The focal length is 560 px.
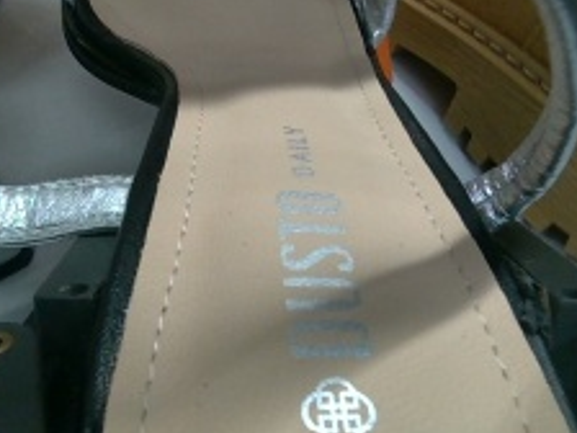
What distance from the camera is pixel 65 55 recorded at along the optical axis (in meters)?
0.227

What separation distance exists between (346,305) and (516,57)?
0.543 feet

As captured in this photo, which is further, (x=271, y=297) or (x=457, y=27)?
(x=457, y=27)

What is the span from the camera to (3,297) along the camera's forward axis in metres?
0.150

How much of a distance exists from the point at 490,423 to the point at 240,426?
0.095 ft

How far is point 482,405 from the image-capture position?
0.066 m

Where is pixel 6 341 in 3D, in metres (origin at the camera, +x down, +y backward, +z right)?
(0.016, -0.068, -0.036)

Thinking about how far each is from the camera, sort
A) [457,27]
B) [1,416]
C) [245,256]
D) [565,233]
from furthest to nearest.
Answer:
[457,27], [565,233], [245,256], [1,416]

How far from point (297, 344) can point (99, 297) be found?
2.8 centimetres

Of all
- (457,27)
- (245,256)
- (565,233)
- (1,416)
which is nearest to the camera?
(1,416)

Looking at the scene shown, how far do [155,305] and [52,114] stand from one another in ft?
0.504

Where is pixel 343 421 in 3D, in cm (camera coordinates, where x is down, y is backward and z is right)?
(2.4, -6.3, 0.6)

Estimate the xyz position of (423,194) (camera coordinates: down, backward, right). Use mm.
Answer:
(-4, -95, 22)

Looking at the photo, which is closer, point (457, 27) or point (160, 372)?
point (160, 372)

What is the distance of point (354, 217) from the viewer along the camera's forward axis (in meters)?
0.089

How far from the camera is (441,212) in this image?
92 millimetres

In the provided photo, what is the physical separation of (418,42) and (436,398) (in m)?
0.209

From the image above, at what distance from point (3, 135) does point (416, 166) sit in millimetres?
154

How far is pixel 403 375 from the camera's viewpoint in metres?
0.068

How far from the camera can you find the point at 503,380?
69mm

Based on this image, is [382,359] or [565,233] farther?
[565,233]

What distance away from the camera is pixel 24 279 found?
0.155 metres

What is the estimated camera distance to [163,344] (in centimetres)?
6.9
